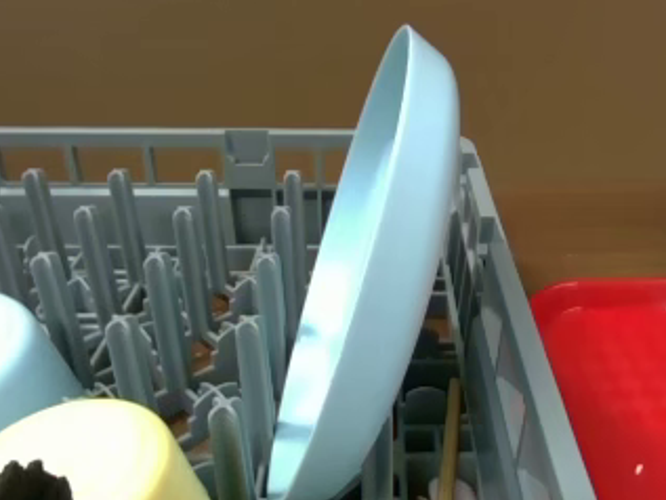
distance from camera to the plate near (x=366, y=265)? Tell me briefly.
Maybe 17.5 cm.
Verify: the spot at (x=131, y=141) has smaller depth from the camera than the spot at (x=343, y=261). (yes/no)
no
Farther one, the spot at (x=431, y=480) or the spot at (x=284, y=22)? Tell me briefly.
Probably the spot at (x=284, y=22).
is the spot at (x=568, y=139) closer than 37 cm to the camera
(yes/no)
no
